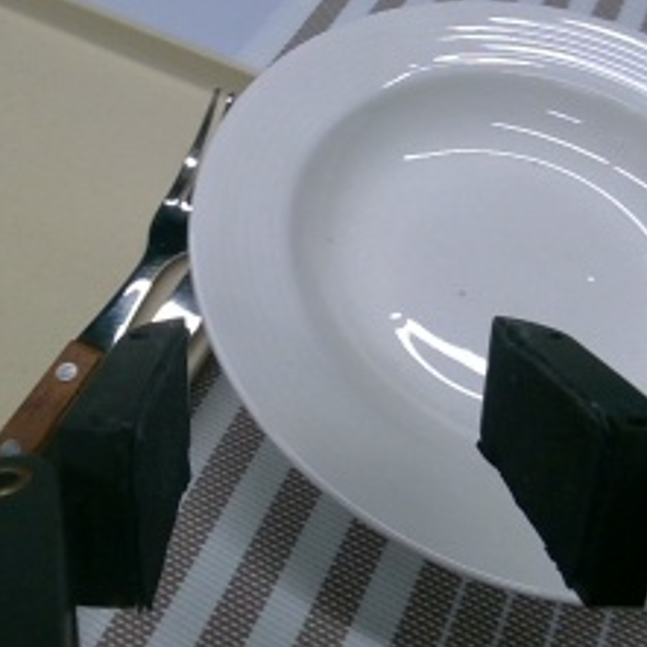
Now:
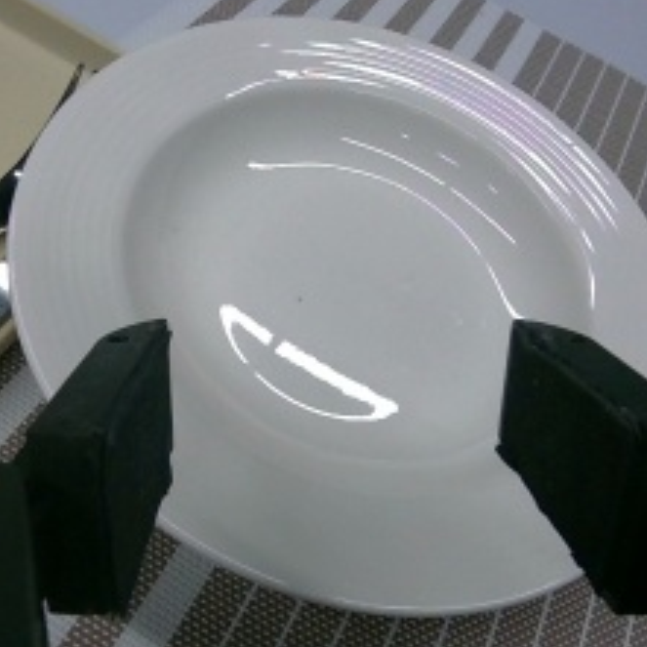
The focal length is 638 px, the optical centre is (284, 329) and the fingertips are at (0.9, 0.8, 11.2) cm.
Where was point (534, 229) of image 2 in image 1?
out of view
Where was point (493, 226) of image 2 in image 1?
out of view
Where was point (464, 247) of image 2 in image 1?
[627, 224]
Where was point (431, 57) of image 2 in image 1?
[585, 27]
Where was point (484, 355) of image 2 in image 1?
out of view
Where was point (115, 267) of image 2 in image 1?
[291, 283]
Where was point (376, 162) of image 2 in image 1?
[529, 144]
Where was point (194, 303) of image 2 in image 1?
[363, 306]
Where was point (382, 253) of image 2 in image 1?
[543, 238]
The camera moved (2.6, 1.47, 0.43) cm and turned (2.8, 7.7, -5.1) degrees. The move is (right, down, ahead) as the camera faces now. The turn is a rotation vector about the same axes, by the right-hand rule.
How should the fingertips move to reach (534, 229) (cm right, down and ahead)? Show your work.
Match in image 1: out of view, so can't triangulate
Estimated depth ≈ 22.8 cm
Right of the camera = (x − centre x) × depth ÷ focal length = (534 − 284) × 22.8 ÷ 638 = 8.9 cm
Down from the camera = (y − centre y) × depth ÷ focal length = (229 − 329) × 22.8 ÷ 638 = -3.6 cm
From the fingertips = (right, down, depth) − fingertips = (8.9, -3.6, 22.8) − (0.9, 0.8, 11.2) = (8.0, -4.4, 11.6) cm
Between the fingers? no
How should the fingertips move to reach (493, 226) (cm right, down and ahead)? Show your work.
Match in image 1: out of view, so can't triangulate
Estimated depth ≈ 23.3 cm
Right of the camera = (x − centre x) × depth ÷ focal length = (493 − 284) × 23.3 ÷ 638 = 7.6 cm
Down from the camera = (y − centre y) × depth ÷ focal length = (226 − 329) × 23.3 ÷ 638 = -3.8 cm
From the fingertips = (right, down, depth) − fingertips = (7.6, -3.8, 23.3) − (0.9, 0.8, 11.2) = (6.7, -4.6, 12.1) cm
Between the fingers? no
